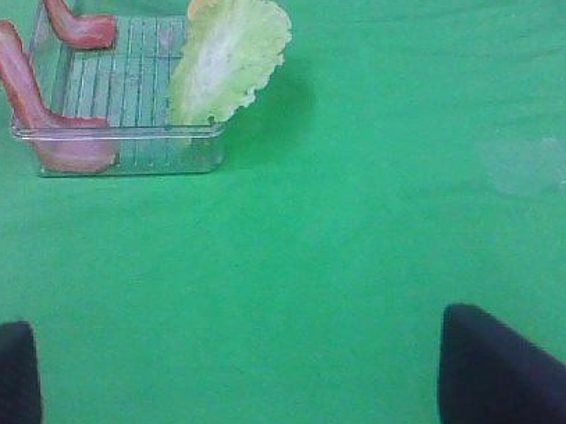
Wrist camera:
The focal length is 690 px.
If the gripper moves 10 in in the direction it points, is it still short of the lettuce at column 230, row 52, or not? yes
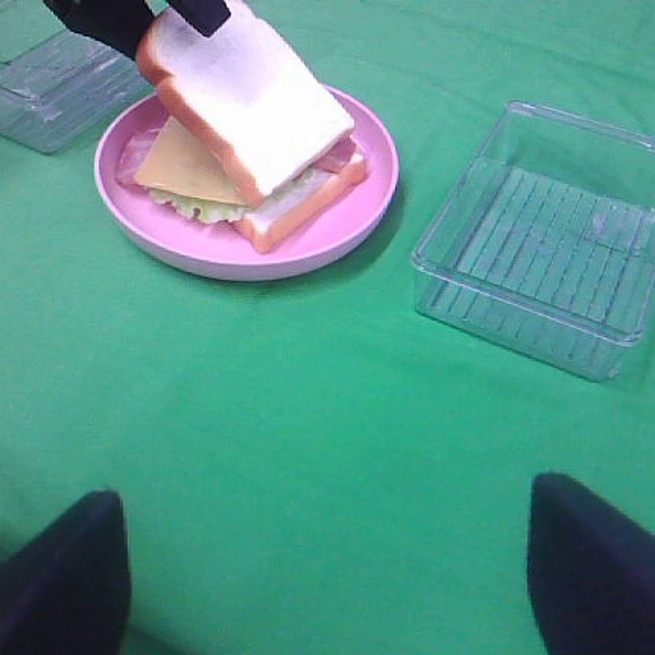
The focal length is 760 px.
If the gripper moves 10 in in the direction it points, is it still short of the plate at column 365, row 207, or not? yes
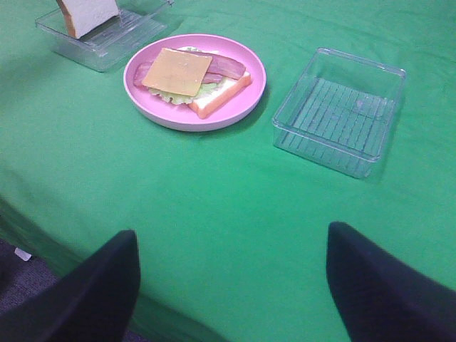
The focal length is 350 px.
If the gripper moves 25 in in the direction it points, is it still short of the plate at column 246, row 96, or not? no
